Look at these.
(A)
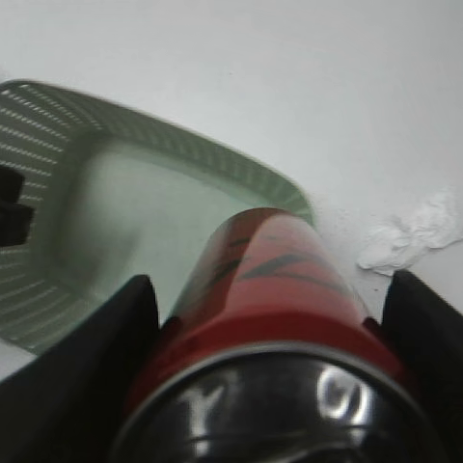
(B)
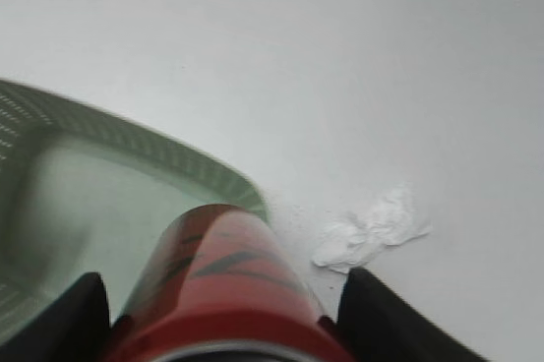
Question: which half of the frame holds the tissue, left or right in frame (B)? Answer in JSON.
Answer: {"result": "right"}

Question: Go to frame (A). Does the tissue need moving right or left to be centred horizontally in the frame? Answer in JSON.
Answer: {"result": "left"}

